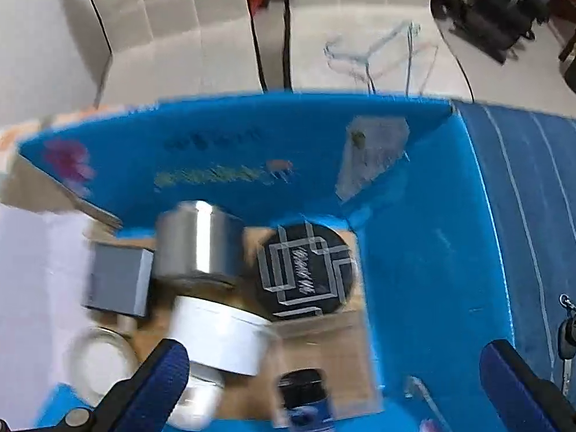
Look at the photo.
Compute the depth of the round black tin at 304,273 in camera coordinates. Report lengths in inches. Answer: About 9.8 inches
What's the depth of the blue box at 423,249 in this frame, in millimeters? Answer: About 229 millimeters
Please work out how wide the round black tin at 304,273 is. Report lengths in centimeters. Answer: About 6.9 centimeters
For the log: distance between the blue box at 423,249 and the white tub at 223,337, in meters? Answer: About 0.140 meters
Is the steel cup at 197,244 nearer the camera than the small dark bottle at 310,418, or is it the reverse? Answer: The small dark bottle
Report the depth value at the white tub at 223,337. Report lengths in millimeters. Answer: About 207 millimeters
